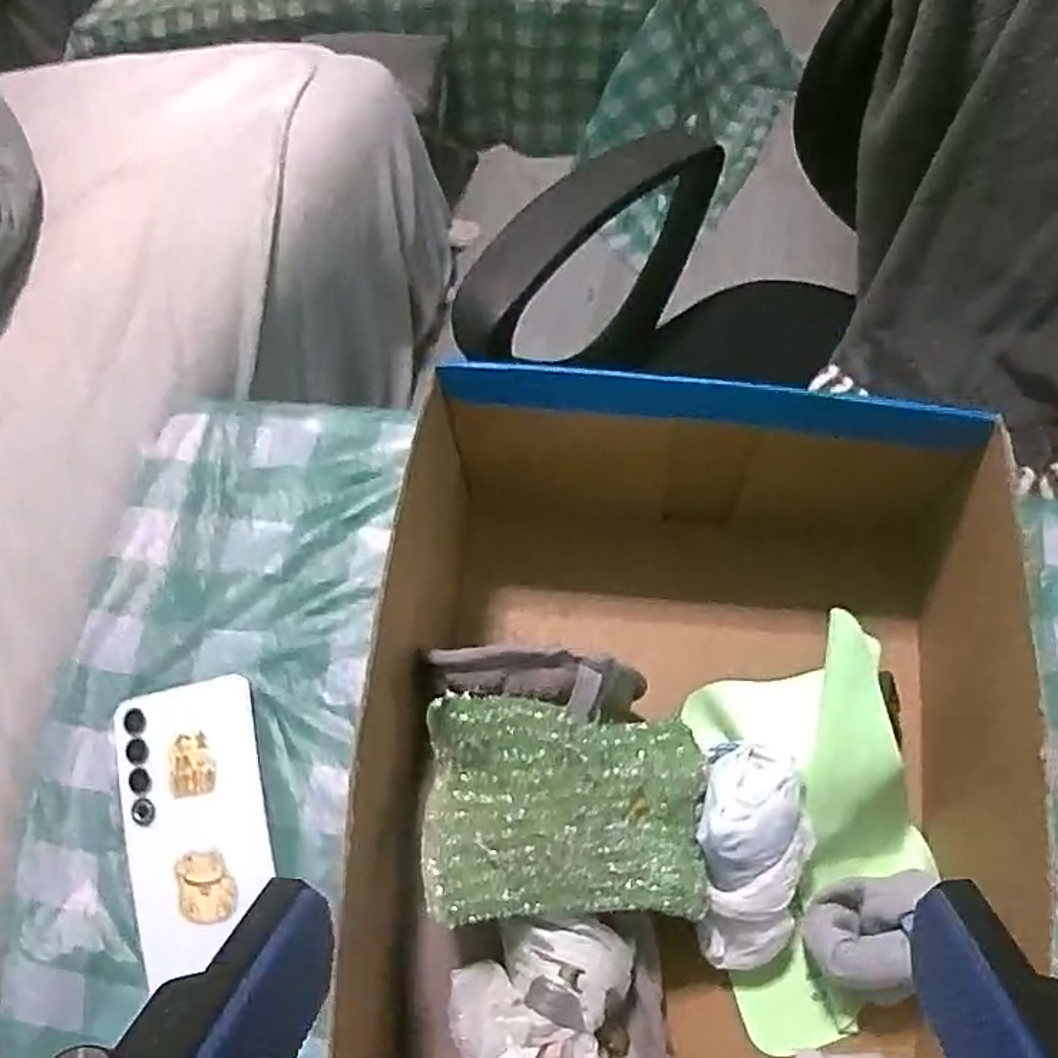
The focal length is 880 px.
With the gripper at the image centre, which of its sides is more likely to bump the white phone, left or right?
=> left
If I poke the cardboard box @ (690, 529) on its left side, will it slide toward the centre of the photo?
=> no
